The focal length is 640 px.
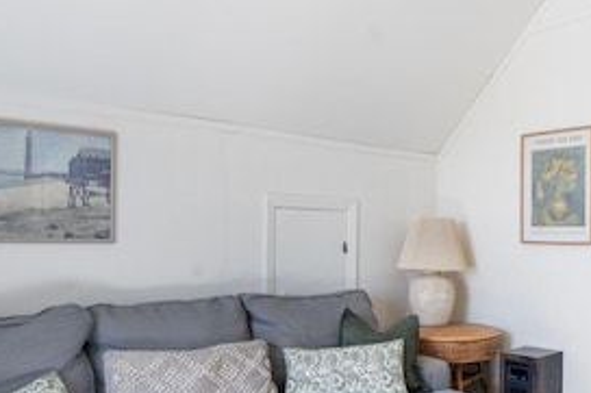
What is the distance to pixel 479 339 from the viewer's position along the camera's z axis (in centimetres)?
313

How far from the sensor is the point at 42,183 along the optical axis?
117 inches

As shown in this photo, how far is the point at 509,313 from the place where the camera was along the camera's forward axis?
344 cm

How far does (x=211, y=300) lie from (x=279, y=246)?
0.61 m

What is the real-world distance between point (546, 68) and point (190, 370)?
2.35 metres

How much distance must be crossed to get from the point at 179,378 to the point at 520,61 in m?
2.42

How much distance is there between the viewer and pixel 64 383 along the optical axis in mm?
2453

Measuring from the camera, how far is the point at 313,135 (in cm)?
363

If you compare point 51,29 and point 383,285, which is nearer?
point 51,29

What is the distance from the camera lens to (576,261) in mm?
3070

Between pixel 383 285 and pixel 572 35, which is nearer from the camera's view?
pixel 572 35

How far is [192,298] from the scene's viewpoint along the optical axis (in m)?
3.22

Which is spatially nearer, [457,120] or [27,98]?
[27,98]

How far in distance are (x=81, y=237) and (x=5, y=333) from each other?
596 mm

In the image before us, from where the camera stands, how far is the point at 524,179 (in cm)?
338

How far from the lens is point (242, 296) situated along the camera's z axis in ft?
10.3

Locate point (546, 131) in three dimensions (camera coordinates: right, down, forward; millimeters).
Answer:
(1352, -358, 3277)

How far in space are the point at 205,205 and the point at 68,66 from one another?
839 mm

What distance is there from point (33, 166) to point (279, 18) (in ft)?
3.90

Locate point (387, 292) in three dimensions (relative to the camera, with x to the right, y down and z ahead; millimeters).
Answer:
(574, 587, 3848)

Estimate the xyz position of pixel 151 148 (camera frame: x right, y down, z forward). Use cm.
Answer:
(-63, -21, 321)
